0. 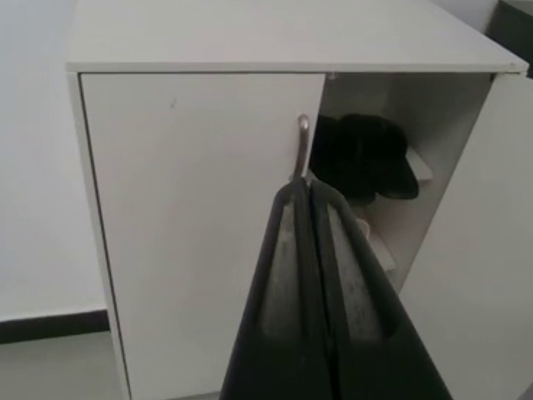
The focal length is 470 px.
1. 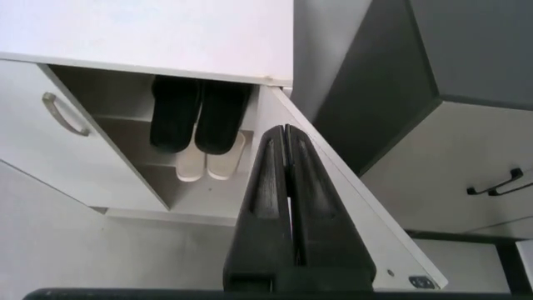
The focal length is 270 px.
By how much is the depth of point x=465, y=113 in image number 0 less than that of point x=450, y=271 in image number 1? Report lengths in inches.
25.0 in
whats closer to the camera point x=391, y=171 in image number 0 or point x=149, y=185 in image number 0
Point x=149, y=185 in image number 0
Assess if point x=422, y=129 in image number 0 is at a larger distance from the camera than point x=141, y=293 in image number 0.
Yes
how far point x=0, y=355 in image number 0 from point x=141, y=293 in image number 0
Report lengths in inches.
16.1 in
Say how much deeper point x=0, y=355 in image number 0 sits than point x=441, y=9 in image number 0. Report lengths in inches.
8.1 in
